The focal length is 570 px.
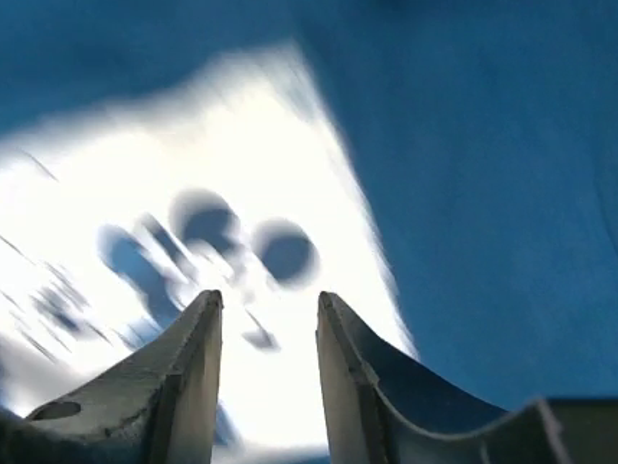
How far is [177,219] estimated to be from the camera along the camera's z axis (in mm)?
223

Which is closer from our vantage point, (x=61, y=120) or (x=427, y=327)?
(x=61, y=120)

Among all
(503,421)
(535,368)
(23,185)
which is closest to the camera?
(503,421)

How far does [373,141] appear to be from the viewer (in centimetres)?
20.7

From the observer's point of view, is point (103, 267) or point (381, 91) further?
point (103, 267)

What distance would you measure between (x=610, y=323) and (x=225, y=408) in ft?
0.55

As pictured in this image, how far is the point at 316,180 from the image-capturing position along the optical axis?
21.3cm

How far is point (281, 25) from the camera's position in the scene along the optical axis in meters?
0.19

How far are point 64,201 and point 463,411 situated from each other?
0.19 meters

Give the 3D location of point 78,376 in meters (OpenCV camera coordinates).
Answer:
(-0.108, 0.068, 0.257)

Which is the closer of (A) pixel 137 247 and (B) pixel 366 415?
(B) pixel 366 415

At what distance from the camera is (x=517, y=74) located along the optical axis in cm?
19.5

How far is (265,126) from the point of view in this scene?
0.21m

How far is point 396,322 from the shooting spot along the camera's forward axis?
236mm

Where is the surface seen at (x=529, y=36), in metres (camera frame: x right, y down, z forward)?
(0.073, -0.065, 0.190)

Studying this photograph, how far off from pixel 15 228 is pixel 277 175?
0.11m

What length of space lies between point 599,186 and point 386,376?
15.6 centimetres

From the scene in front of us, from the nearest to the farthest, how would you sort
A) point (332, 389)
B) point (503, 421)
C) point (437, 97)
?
1. point (503, 421)
2. point (332, 389)
3. point (437, 97)

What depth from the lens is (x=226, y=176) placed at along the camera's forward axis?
21.4 centimetres

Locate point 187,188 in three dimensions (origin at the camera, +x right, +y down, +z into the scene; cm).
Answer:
(-4.7, -1.7, 21.7)

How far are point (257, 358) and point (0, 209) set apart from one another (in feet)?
0.41

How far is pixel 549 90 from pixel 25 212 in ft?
0.67

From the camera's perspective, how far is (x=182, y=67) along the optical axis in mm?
199
